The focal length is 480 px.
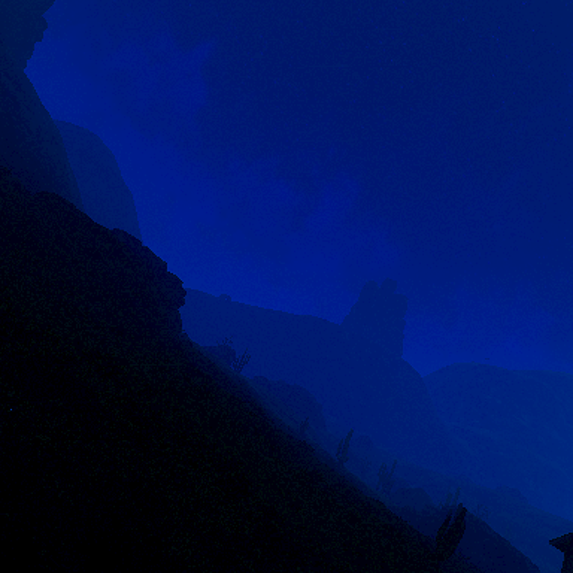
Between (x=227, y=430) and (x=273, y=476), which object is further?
(x=227, y=430)

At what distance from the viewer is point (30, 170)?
45.5m

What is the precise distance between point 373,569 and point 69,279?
20.1 meters

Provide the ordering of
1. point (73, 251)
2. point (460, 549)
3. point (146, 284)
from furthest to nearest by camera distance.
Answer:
point (460, 549) → point (146, 284) → point (73, 251)

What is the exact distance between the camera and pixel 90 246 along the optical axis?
107 feet

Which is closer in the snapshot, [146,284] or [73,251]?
[73,251]

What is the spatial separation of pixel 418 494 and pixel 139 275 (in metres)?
55.1

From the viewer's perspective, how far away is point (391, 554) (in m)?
19.3

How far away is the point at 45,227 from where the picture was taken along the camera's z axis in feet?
97.6

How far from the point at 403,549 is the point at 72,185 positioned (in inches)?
2577

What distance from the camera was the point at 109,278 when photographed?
31.1 metres

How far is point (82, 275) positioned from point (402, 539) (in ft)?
70.0

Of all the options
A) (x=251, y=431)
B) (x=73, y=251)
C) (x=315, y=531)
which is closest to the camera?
(x=315, y=531)

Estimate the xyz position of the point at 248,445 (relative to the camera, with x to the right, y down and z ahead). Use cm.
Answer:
(-177, 707, 2140)

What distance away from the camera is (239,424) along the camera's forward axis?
24097 mm

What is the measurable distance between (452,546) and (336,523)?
610 cm

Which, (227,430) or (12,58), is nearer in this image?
(227,430)

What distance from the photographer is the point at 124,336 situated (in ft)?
87.7

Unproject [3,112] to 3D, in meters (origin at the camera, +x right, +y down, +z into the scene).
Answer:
(-29.51, -18.05, 46.80)

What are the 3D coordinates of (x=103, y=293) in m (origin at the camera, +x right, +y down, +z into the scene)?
(-10.81, 0.42, 27.30)

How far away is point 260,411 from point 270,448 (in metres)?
13.5

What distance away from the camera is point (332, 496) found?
22778 millimetres

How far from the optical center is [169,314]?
40.1 meters
